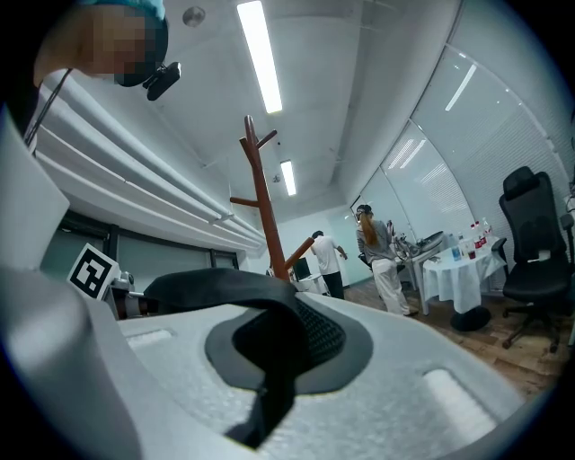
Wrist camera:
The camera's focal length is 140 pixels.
pixel of the coat rack: (261, 202)
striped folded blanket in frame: No.
